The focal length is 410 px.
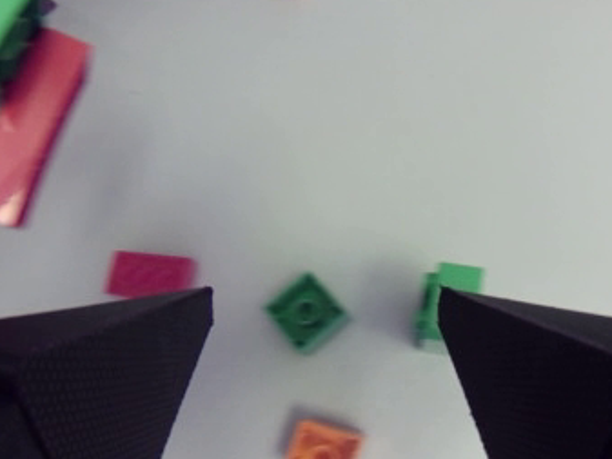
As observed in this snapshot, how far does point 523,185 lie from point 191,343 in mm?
206

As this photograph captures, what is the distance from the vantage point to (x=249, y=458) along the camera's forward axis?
8.05 inches

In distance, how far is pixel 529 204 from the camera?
0.714 feet

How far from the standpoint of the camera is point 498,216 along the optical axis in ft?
0.722

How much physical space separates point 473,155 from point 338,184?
86 mm

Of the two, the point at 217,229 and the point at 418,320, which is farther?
the point at 217,229

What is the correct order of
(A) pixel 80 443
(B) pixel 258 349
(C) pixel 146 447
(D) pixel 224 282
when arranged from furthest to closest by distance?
1. (D) pixel 224 282
2. (B) pixel 258 349
3. (C) pixel 146 447
4. (A) pixel 80 443

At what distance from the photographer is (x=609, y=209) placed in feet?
0.658

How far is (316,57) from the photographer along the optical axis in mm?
303

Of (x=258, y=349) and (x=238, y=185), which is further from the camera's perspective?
(x=238, y=185)

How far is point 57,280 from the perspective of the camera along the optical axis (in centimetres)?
28.6

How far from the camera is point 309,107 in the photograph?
0.932ft

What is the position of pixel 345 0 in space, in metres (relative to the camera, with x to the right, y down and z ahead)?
(0.033, -0.200, 0.323)

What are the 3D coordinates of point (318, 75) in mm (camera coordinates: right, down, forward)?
(9, -115, 295)

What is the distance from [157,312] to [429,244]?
0.174 m

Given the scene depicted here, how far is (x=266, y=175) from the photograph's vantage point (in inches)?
10.70

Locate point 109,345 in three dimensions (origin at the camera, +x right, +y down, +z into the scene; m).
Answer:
(-0.035, 0.021, 0.067)

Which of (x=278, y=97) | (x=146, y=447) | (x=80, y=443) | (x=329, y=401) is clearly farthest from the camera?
(x=278, y=97)

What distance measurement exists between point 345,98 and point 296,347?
0.173 m

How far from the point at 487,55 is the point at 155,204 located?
26.8 cm

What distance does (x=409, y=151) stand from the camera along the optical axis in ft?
0.823

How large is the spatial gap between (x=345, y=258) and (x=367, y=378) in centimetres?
6.9

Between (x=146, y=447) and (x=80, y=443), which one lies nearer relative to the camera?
(x=80, y=443)
